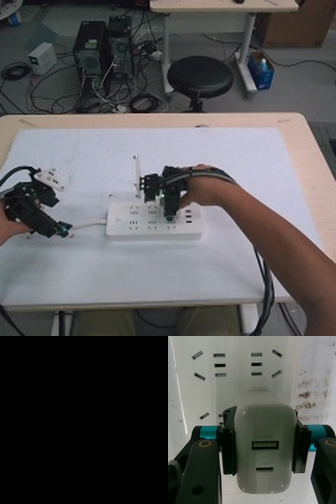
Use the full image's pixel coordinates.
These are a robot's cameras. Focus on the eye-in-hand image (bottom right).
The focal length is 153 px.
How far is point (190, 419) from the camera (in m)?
0.113
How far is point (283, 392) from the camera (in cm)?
11.3
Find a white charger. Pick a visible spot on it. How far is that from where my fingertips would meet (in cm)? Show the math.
Where the fingertips would meet: pixel (256, 428), depth ≈ 11.2 cm
White charger: pixel (262, 451), depth ≈ 8.2 cm
Ahead = object depth − fingertip depth = 8.2 − 11.2 = -3.0 cm
Right of the fingertips ≈ 0.1 cm
Down from the fingertips ≈ 1.1 cm
Straight-line distance = √(ahead² + right² + down²) = √((-3.0)² + 0.1² + 1.1²) = 3.2 cm
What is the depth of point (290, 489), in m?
0.179
